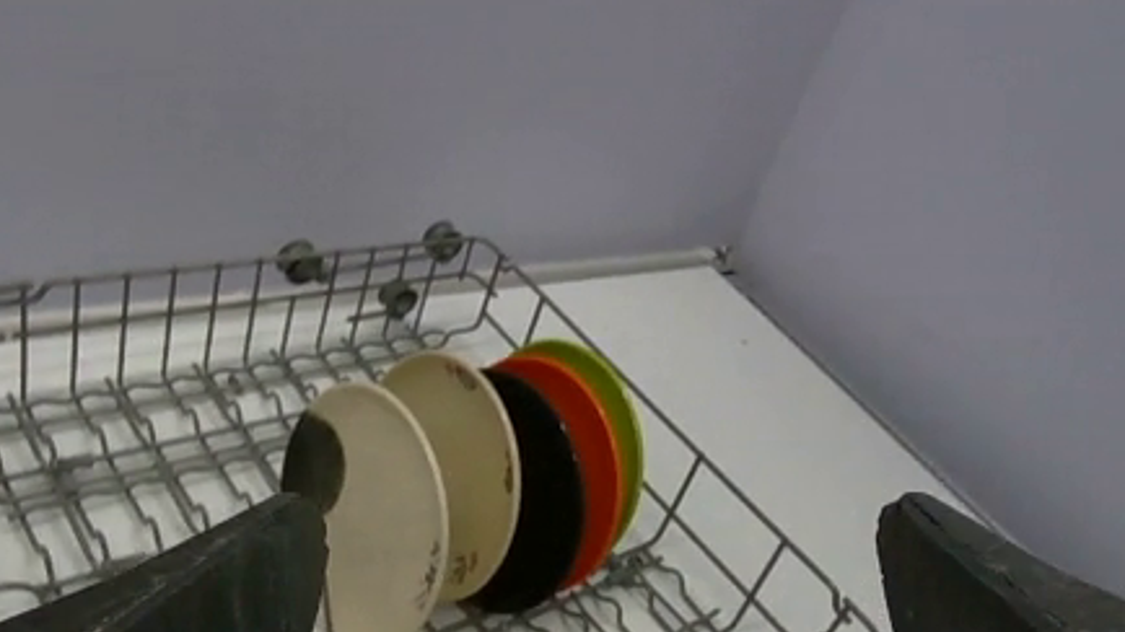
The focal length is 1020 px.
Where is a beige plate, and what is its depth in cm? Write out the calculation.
Location: (444, 392)
Edges: (433, 352), (494, 572)
Size in pixels = sqrt((494 - 433)**2 + (572 - 352)**2) = 228 px
Physical size ~ 13.6 cm
Depth = focal length * physical size / size in pixels = 1020 * 13.6 / 228 = 60.8 cm
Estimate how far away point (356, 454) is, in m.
0.58
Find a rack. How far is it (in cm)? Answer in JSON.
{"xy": [58, 428], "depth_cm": 62.4}
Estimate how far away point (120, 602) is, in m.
0.10
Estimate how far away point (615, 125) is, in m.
0.92
